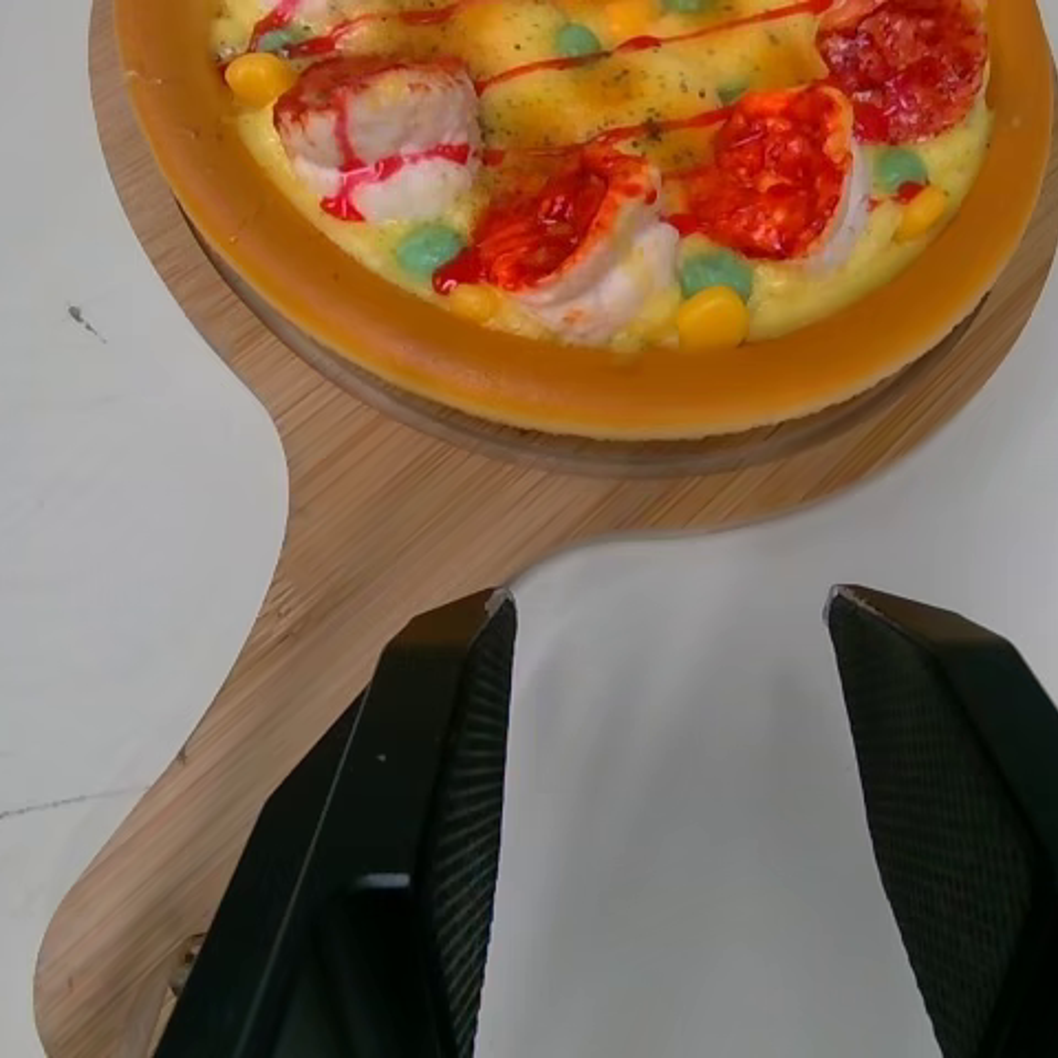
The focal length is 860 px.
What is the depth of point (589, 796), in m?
0.148
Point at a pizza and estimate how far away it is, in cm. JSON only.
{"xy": [635, 177], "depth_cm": 13.1}
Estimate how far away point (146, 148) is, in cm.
15.9
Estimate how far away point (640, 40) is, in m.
0.158
